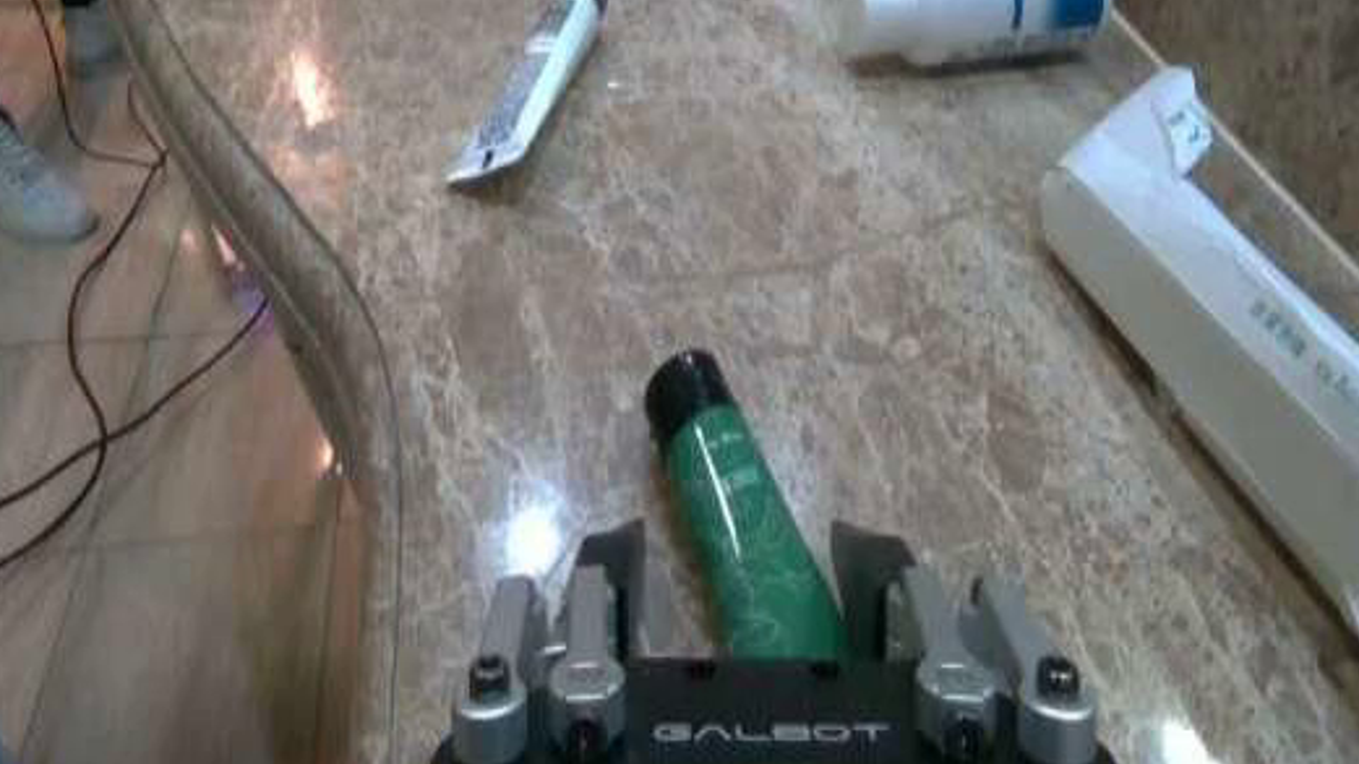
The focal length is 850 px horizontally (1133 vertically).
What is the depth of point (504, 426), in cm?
24.0
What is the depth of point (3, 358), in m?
1.201
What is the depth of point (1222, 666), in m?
0.224
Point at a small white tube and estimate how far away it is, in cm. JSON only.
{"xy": [530, 76], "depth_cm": 32.5}
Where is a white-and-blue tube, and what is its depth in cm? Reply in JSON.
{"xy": [979, 1], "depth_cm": 38.9}
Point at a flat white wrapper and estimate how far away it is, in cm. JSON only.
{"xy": [1253, 335], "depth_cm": 24.2}
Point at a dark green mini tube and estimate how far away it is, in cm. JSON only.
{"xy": [726, 491], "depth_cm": 20.8}
